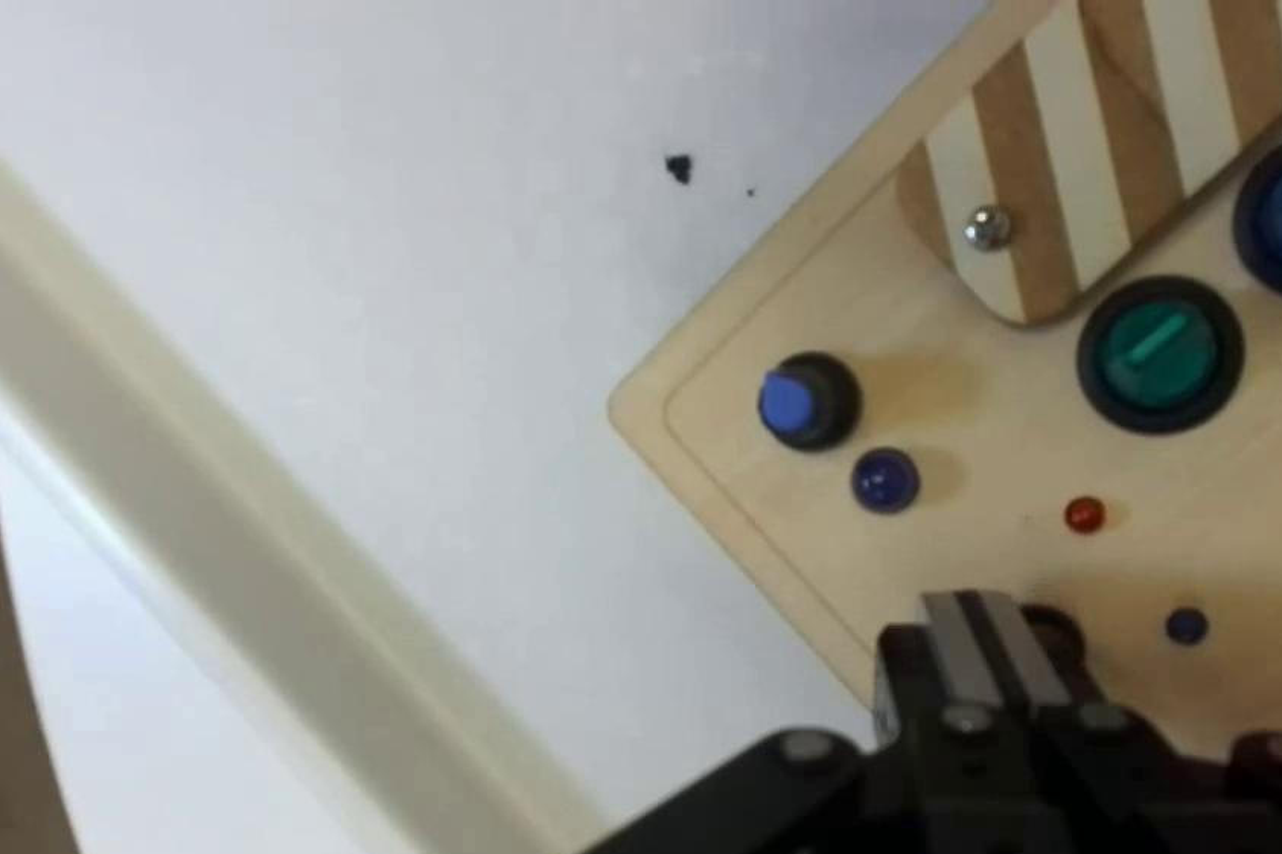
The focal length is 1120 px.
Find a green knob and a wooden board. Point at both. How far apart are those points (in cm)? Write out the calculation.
Green knob: pixel (1164, 355), depth ~ 15.9 cm
Wooden board: pixel (1252, 535), depth ~ 16.4 cm
Offset in the image plane ~ 2.9 cm
Depth offset = 16.4 - 15.9 = 0.5 cm
Total distance = sqrt(offset in the image plane**2 + depth offset**2) = sqrt(2.9**2 + 0.5**2) = 2.9 cm
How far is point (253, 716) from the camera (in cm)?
22.9
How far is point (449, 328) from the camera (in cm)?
22.8
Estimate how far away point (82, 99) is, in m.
0.242
